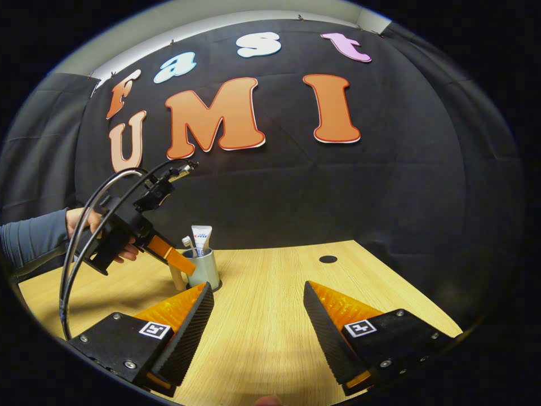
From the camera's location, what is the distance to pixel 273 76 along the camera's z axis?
0.46 metres

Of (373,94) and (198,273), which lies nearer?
(198,273)

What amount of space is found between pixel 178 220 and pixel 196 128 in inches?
15.13

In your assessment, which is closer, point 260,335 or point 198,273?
point 260,335

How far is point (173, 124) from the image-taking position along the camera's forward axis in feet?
1.72

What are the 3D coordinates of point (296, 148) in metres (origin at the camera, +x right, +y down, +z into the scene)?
(0.078, -0.183, 0.511)

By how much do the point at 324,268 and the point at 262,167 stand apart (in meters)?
0.37

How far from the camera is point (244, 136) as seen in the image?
513mm

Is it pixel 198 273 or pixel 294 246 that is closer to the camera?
pixel 198 273

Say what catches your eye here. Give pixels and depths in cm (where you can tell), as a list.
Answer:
- cup (204, 267): 33.5 cm
- grey-blue sleeve (31, 240)

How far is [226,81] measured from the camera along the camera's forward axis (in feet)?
1.55

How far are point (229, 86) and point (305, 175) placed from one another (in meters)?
0.43

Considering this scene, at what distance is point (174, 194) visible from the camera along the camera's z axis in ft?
1.93

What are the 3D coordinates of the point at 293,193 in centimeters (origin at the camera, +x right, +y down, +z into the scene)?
(7.0, -3.4, 54.9)

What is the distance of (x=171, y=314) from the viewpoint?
0.08 m

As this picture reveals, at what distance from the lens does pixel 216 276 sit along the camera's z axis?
0.35 m

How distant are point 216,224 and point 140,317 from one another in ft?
1.78

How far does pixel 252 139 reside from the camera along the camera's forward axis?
20.21 inches
